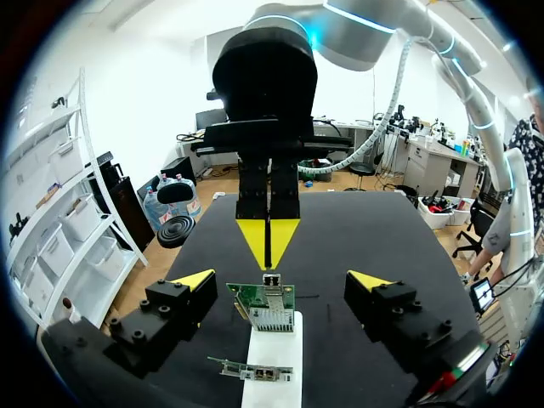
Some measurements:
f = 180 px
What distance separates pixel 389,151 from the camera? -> Close to 220.9 centimetres.
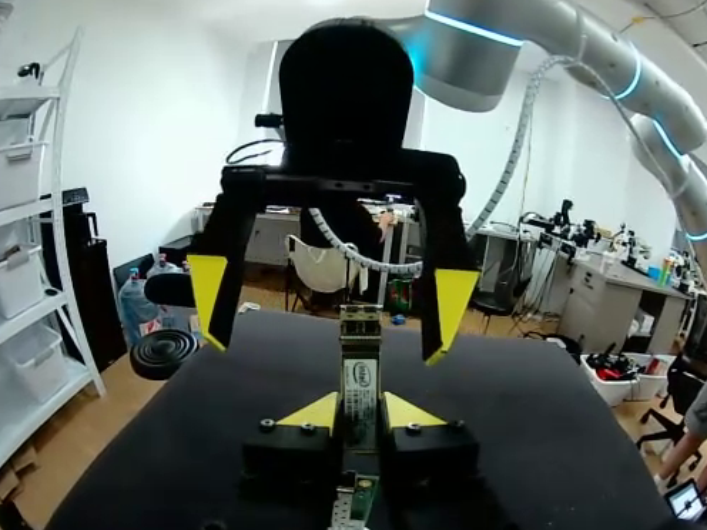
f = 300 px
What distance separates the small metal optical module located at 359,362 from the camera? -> Close to 10.3 centimetres.
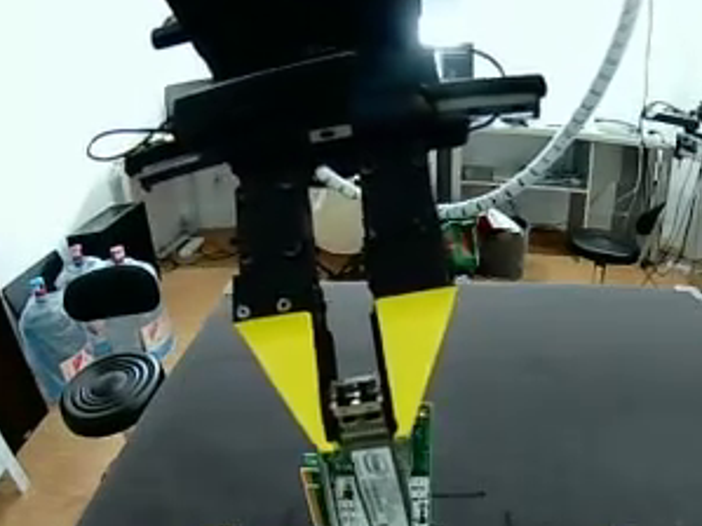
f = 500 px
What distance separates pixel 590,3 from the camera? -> Close to 239.1 centimetres.
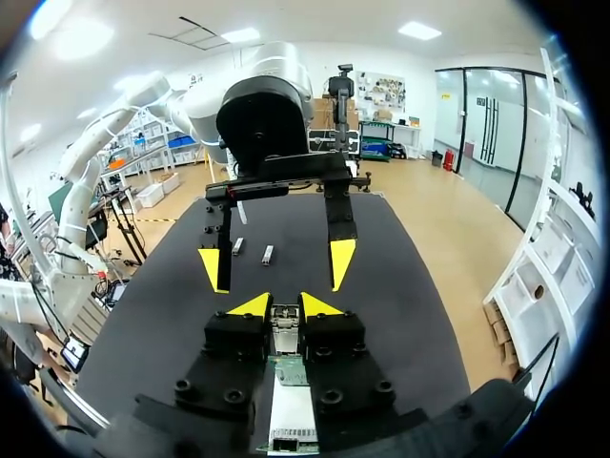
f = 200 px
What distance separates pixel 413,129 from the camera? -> Close to 331.6 centimetres.
